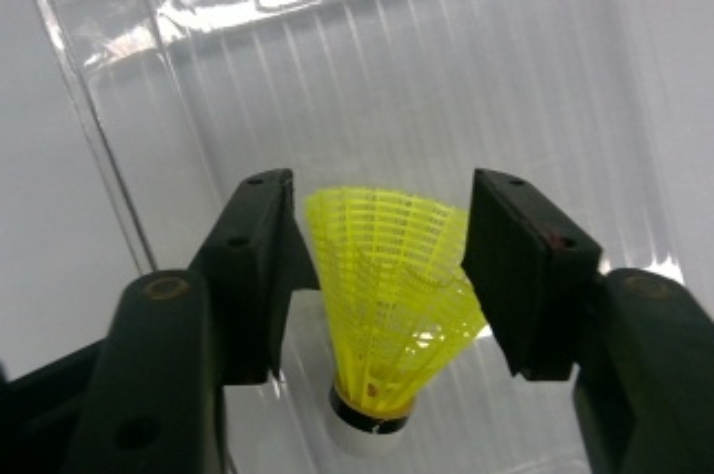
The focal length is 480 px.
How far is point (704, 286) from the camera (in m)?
0.179
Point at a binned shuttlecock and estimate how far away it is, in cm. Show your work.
Pixel: (386, 233)
Edge pixels: (387, 191), (411, 411)
Apparent span = sqrt((411 - 387)**2 + (411 - 191)**2) = 221 px
True span ~ 6.9 cm
Distance = focal length * true span / apparent span = 480 * 6.9 / 221 = 15.0 cm
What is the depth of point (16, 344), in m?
0.158
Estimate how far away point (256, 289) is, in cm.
7.7
